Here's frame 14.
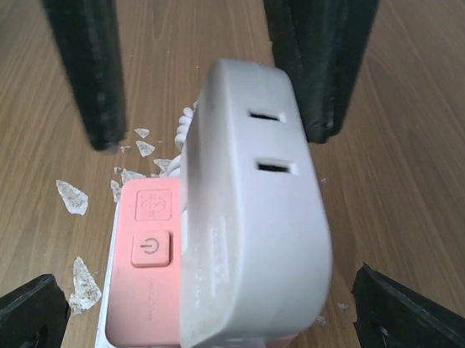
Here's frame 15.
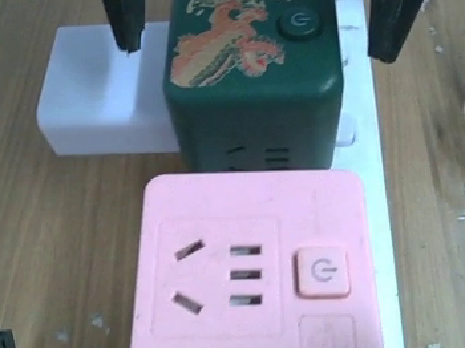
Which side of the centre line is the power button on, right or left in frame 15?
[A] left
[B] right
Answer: [B]
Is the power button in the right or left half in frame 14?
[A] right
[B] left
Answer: [B]
